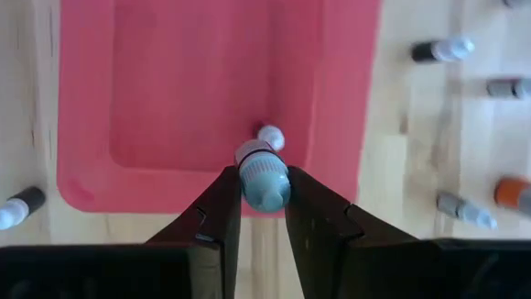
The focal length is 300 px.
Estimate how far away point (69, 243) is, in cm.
24.2
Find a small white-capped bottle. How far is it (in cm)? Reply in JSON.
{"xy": [27, 201], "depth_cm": 21.7}
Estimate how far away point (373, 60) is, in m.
0.259
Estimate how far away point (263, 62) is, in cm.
24.4
